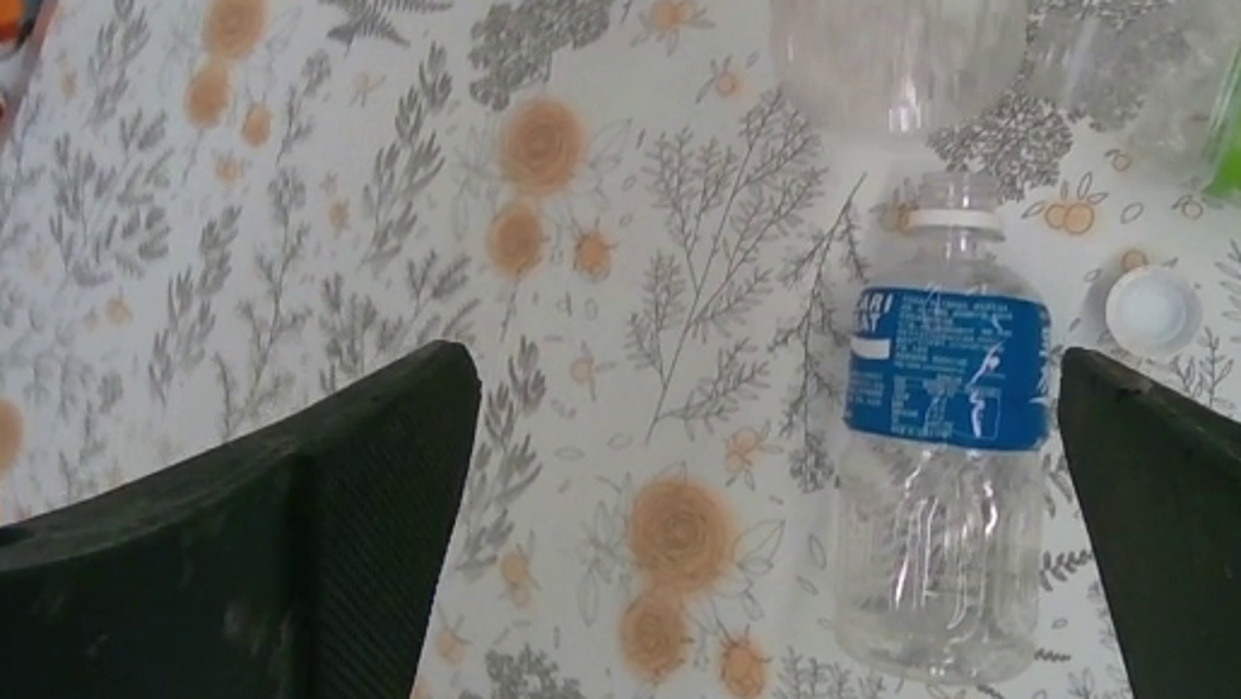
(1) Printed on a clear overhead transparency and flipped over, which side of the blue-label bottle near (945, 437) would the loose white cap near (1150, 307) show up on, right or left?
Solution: left
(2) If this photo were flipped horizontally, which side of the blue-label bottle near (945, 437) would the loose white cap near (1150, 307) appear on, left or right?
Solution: left
